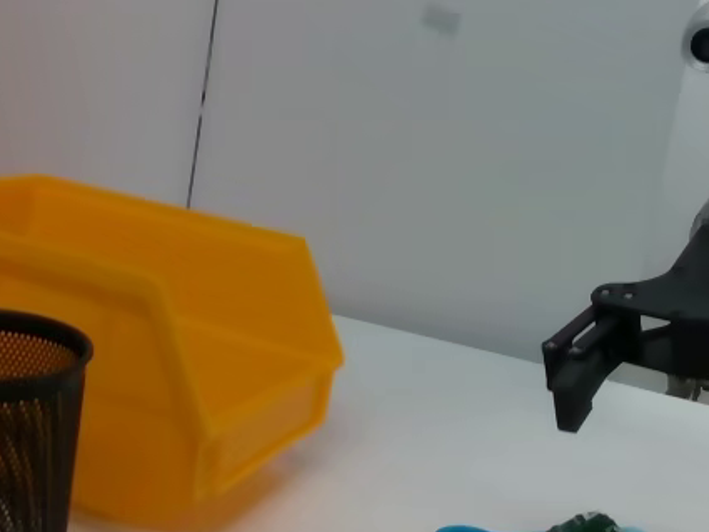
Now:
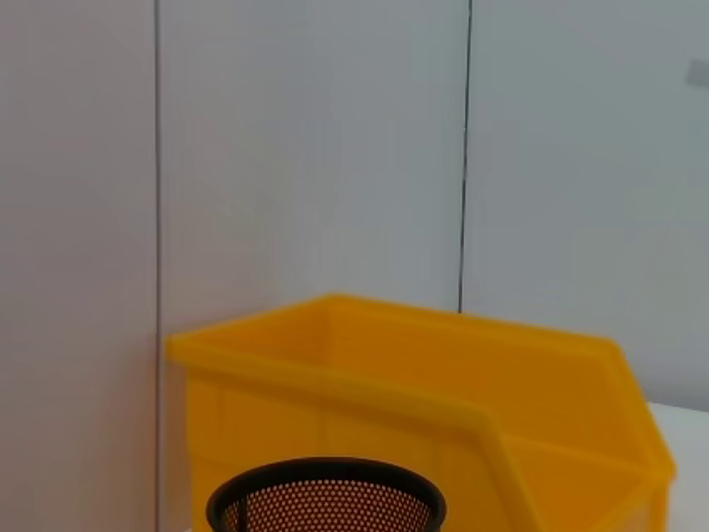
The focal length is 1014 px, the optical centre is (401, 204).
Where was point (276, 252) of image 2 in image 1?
out of view
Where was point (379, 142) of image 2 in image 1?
[112, 35]
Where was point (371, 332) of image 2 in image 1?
[72, 215]
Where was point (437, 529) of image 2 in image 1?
[82, 369]
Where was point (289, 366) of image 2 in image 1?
out of view
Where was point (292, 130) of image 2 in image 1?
[12, 4]
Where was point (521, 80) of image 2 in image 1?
out of view
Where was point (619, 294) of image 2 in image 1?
[339, 216]
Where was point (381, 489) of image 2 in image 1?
[37, 341]
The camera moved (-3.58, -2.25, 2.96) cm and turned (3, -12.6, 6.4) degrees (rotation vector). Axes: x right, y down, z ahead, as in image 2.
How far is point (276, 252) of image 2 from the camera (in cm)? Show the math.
Match in image 1: out of view, so can't triangulate
Depth ≈ 62.3 cm
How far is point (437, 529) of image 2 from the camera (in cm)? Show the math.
Match in image 1: (82, 369)
Lens distortion: small
Corrected for the turn = (82, 369) rotated by (-3, 12.6, -6.4) degrees = (335, 438)
Parallax in x = 335 - 437 = -102 px
Pixels from centre = 335 - 401 = -66 px
Depth = (focal length * move right - pixels from centre * move ahead) / parallax = (1014 * (-3.58) - (-66) * 2.96) / (-102) = (-3630.12 - (-195.36)) / (-102) = -3434.76 / (-102) = 33.7 cm
